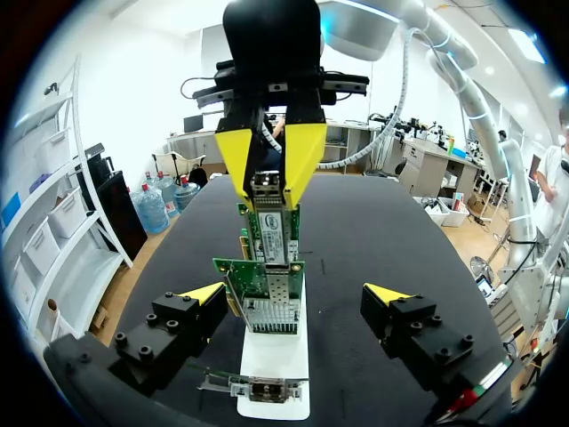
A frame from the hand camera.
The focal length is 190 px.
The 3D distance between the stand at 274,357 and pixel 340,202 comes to 39.7 centimeters.
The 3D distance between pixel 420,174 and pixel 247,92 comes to 196.5 centimeters.
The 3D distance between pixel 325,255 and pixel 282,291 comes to 20.4 centimeters.
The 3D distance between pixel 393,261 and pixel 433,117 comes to 334.2 centimeters.
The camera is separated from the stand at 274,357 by 17.9 centimeters.
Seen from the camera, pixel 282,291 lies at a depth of 13.8 centimeters.
